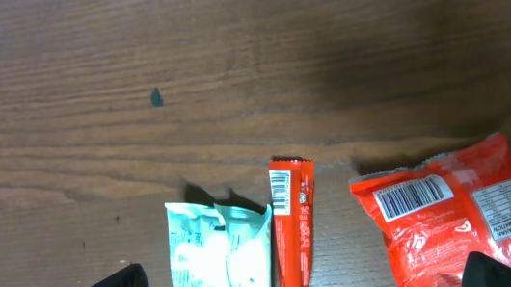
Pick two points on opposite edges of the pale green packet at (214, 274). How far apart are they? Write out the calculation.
Actual size ~ 7.0 cm
Edge pixels: (171, 275), (270, 274)
Size in pixels = sqrt((270 - 171)**2 + (275 - 274)**2) = 99 px
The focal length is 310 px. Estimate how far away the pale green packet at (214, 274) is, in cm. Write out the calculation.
Depth = focal length * actual size / size in pixels = 310 * 7.0 / 99 = 21.9 cm
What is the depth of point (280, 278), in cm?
22.2
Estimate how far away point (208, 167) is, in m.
0.248
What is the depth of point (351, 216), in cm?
23.2
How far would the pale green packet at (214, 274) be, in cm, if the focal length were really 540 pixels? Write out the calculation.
Depth = focal length * actual size / size in pixels = 540 * 7.0 / 99 = 38.2 cm
